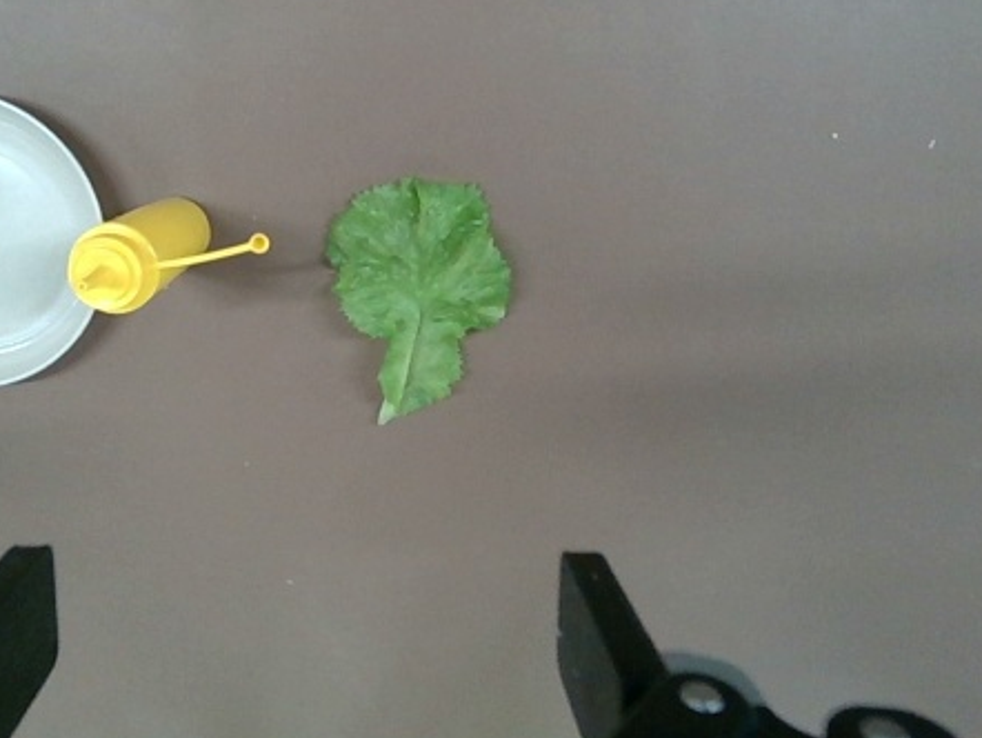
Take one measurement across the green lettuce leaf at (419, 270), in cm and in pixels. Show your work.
True size ≈ 14.1 cm
Opposite edges: (389, 182), (456, 380)
Size in the image = √((456 − 389)² + (380 − 182)²) = 209 px
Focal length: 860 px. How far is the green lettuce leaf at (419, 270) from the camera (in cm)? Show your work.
Distance from the camera = focal length × true size ÷ size in the image = 860 × 14.1 ÷ 209 = 58.0 cm
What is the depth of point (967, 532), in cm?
61.3
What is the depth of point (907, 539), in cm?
61.4
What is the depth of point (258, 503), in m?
0.616
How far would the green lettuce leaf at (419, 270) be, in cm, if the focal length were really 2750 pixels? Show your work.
Distance from the camera = focal length × true size ÷ size in the image = 2750 × 14.1 ÷ 209 = 185.5 cm
